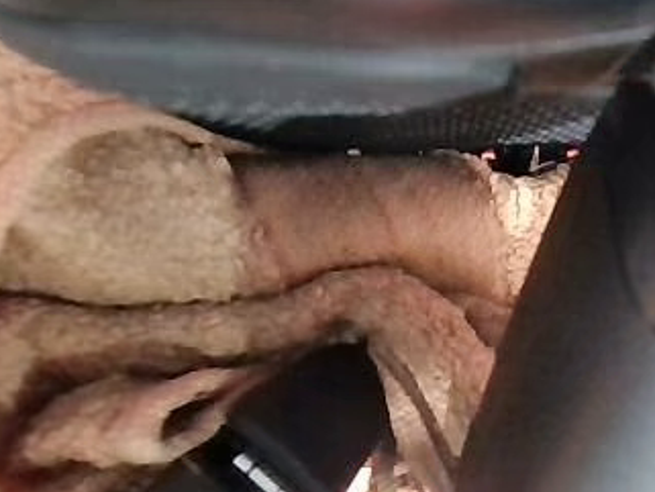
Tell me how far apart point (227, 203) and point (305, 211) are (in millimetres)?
11

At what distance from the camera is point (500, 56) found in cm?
5.6

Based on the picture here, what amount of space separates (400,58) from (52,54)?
35 mm

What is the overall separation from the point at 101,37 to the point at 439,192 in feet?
0.173

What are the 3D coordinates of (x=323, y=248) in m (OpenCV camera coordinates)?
(0.000, 0.001, 0.094)

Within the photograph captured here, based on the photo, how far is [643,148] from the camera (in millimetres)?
54

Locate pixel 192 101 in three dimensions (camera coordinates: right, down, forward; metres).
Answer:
(-0.014, -0.015, 0.072)

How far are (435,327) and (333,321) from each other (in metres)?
0.015

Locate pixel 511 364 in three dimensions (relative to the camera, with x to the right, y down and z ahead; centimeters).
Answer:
(2.2, 1.4, 7.0)

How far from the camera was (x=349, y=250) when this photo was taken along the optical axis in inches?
3.74

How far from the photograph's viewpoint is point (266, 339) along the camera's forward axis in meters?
0.092

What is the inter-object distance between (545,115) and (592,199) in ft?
0.070

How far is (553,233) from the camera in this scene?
65 mm

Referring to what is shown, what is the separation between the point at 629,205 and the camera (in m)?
0.054

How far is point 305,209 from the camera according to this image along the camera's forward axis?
0.093m

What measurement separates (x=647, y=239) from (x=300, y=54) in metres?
0.036

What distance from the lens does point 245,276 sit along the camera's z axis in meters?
0.092

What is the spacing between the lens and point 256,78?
65 mm
